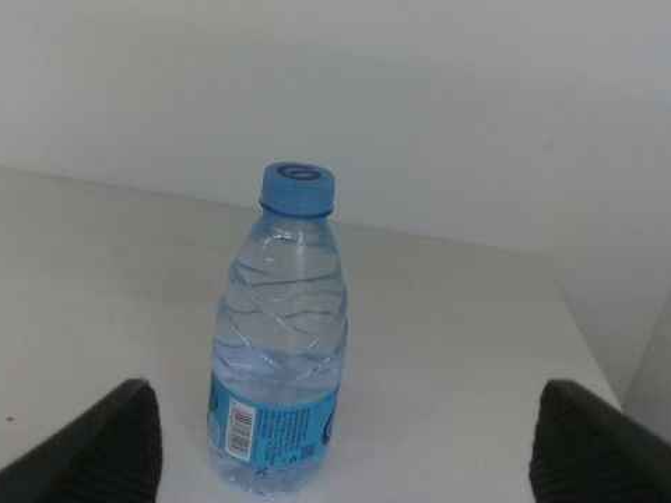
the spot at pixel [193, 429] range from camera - 0.351 m
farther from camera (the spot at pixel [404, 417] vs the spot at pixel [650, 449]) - the spot at pixel [404, 417]
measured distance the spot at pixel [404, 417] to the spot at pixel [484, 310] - 0.175 m
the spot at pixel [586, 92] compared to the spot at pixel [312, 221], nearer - the spot at pixel [312, 221]
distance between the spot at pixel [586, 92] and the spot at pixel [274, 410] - 0.462 m
